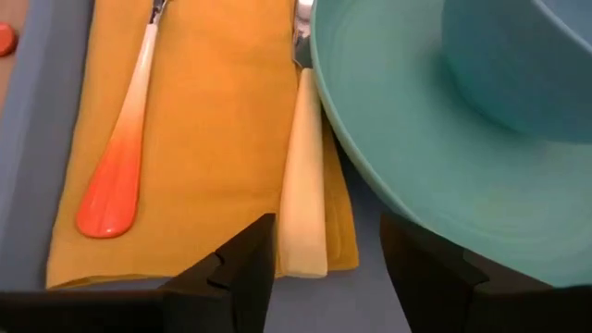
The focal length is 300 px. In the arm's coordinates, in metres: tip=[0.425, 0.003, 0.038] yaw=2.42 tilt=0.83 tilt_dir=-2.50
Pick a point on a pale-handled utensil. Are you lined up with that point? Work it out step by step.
Pale-handled utensil: pixel (303, 180)
Where the gripper would land if lowered vertically: (318, 228)
Offset right in the picture ≈ -0.005 m
Offset up in the picture ≈ 0.021 m
Picture right, in the arm's axes = (cos(yaw), sin(yaw)) = (cos(2.42), sin(2.42)) = (-0.751, 0.661)
Picture up, in the arm's axes = (-sin(yaw), cos(yaw)) = (-0.661, -0.751)
Move = offset right × picture right + offset up × picture up = -0.005 × (-0.751, 0.661) + 0.021 × (-0.661, -0.751) = (-0.010, -0.019) m
Goal = tip + move = (0.425, 0.003) + (-0.010, -0.019) = (0.415, -0.016) m
Length of the move = √((-0.010)² + (-0.019)²) = 0.021 m
Lined up (within 0.02 m)? 0.021 ≥ 0.02, so no
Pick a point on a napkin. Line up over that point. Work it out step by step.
Napkin: pixel (213, 129)
Where the gripper would land if lowered vertically: (318, 228)
Offset right in the picture ≈ -0.047 m
Offset up in the picture ≈ 0.053 m
Picture right, in the arm's axes = (cos(yaw), sin(yaw)) = (cos(2.42), sin(2.42)) = (-0.751, 0.661)
Picture up, in the arm's axes = (-sin(yaw), cos(yaw)) = (-0.661, -0.751)
Move = offset right × picture right + offset up × picture up = -0.047 × (-0.751, 0.661) + 0.053 × (-0.661, -0.751) = (0.000, -0.071) m
Goal = tip + move = (0.425, 0.003) + (0.000, -0.071) = (0.425, -0.068) m
Length of the move = √(0.000² + (-0.071)²) = 0.071 m
Lined up before moving (within 0.02 m)? 0.071 ≥ 0.02, so no
